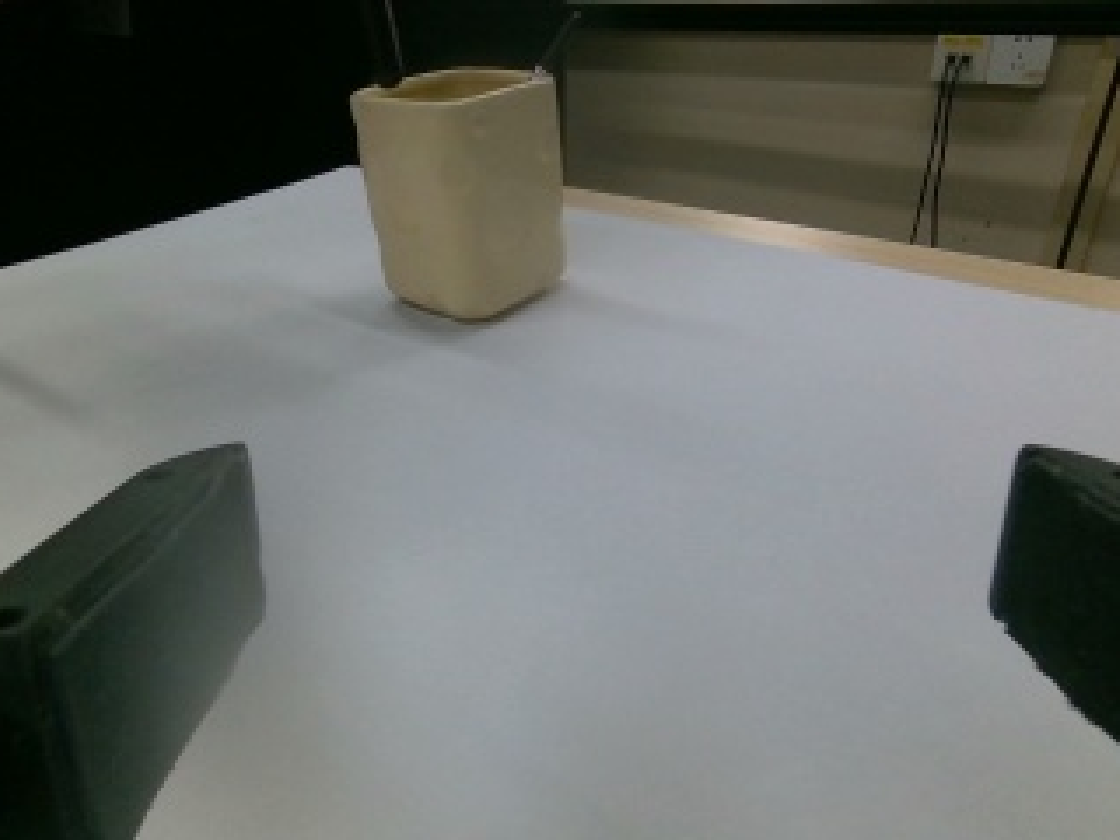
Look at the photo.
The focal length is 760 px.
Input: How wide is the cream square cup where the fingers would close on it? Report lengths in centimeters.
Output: 9.7 centimetres
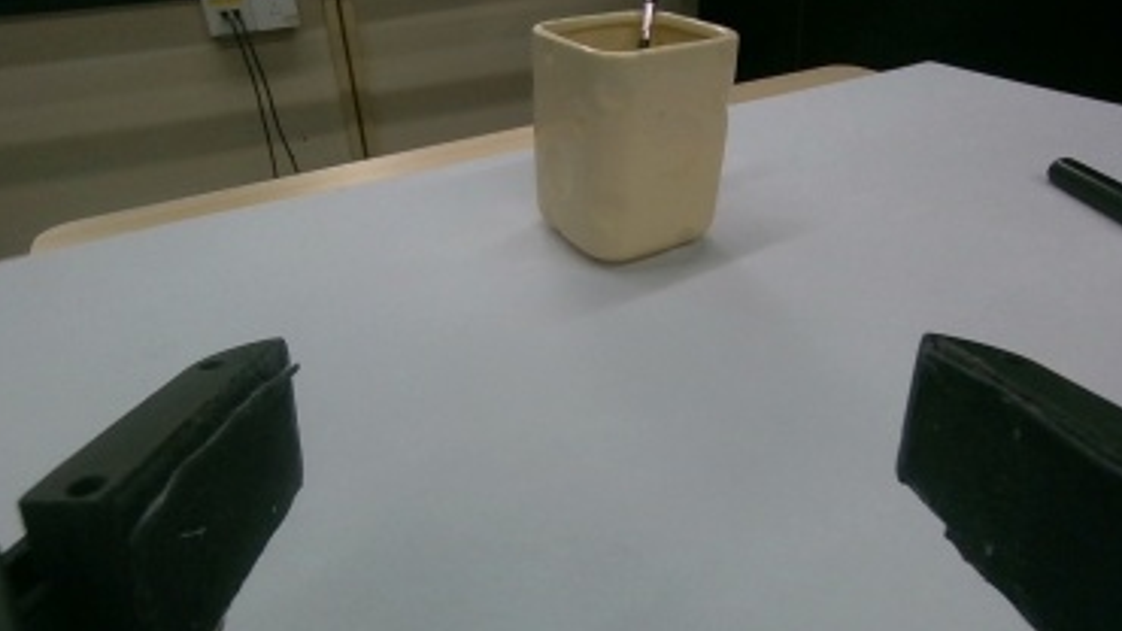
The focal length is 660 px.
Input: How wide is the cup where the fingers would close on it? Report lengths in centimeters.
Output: 9.7 centimetres
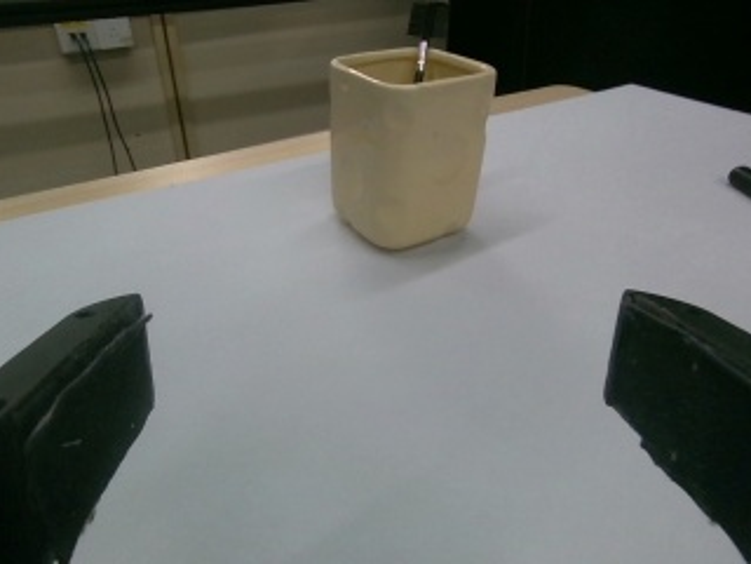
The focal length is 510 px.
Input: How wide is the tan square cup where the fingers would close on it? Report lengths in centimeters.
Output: 9.6 centimetres
